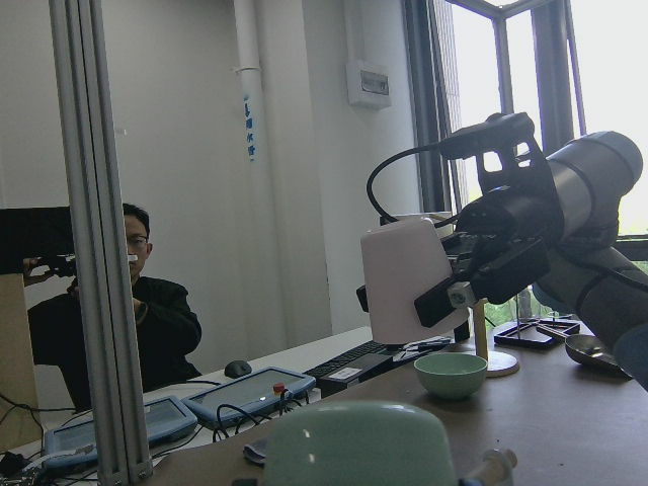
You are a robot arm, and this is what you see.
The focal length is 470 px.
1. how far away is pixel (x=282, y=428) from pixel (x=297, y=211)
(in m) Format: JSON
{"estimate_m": 2.534}
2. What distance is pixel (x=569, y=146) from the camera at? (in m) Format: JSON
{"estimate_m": 0.456}
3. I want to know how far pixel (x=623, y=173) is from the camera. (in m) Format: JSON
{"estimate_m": 0.434}
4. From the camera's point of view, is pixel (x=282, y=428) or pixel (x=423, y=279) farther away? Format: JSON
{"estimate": "pixel (x=423, y=279)"}
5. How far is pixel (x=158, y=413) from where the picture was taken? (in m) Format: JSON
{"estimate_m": 1.121}
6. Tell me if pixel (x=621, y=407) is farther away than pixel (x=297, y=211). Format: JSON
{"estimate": false}
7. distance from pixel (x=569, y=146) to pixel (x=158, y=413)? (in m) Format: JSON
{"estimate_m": 1.044}
